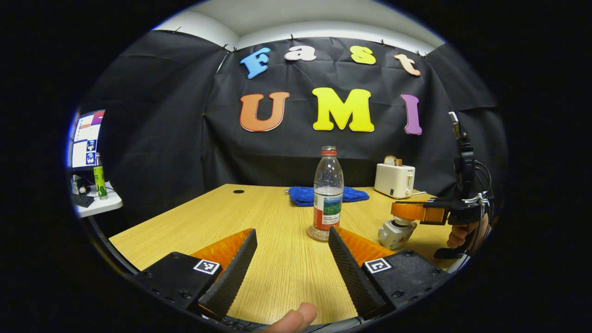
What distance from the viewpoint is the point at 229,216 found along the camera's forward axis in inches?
14.54

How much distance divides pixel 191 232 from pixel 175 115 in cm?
67.6

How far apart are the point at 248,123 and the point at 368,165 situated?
706mm

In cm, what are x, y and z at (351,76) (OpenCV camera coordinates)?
(34.2, -63.5, 68.0)

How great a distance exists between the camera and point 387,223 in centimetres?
22.5

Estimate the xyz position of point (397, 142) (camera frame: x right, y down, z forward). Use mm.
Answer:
(577, -163, 673)

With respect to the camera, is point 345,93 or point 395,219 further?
point 345,93

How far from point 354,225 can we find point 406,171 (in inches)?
15.27

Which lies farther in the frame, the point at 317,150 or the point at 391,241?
the point at 317,150

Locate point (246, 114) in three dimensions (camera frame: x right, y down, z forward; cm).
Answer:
(-27.1, -33.8, 73.9)

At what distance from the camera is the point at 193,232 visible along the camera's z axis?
0.813 feet

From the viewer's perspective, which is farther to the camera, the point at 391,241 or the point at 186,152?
the point at 186,152

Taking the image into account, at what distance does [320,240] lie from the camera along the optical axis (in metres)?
0.276

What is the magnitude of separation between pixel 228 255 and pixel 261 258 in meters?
0.169

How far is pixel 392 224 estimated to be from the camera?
0.219 meters

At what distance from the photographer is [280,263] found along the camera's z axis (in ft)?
0.663

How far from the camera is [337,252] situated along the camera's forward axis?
10.8 cm

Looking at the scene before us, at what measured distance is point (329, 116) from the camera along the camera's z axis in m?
0.713

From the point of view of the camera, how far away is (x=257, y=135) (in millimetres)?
736

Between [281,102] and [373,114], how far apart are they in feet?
1.714

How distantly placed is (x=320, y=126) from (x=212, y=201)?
63.7cm
